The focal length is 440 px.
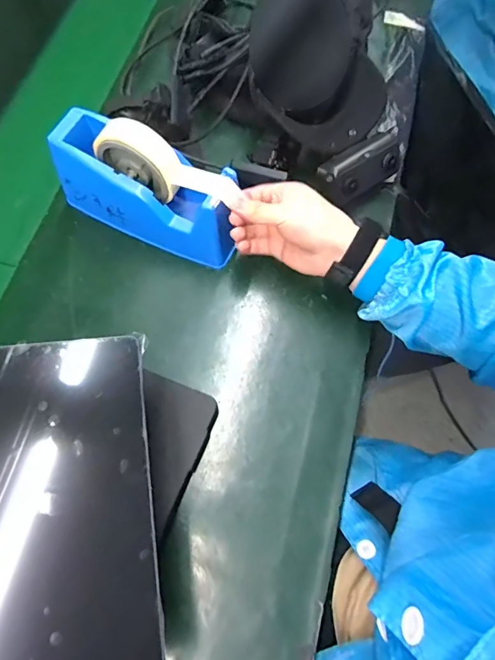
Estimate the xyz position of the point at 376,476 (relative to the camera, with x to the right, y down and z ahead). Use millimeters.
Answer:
(155, 176, 524)

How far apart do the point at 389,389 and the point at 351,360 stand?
0.749 m

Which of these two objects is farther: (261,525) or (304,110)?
(304,110)

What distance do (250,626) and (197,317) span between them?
0.291 meters

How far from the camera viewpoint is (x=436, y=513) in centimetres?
36.6

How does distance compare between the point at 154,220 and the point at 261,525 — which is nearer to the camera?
the point at 261,525

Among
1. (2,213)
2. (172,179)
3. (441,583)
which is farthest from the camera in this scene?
(2,213)

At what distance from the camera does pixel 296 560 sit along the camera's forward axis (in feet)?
1.262

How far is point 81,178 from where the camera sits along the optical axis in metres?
0.450

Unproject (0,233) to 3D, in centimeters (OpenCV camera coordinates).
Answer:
(-29.5, -11.5, 52.0)

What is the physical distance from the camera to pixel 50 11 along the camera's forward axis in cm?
122.1

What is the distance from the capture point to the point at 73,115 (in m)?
0.437

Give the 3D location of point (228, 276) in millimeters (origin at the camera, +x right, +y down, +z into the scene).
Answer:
(-22, -59, 485)

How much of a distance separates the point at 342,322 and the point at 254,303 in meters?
0.096

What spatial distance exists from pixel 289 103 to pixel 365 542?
1.653ft

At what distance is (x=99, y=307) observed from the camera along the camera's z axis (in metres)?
0.471

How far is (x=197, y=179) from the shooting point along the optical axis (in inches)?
16.63

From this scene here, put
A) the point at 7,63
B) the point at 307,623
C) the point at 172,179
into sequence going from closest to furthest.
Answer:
the point at 307,623 → the point at 172,179 → the point at 7,63

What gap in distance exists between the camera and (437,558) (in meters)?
0.321

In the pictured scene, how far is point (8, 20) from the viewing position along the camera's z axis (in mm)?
1143

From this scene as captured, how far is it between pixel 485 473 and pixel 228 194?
319 millimetres

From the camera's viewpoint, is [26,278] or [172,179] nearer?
[172,179]

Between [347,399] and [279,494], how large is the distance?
11.2 centimetres
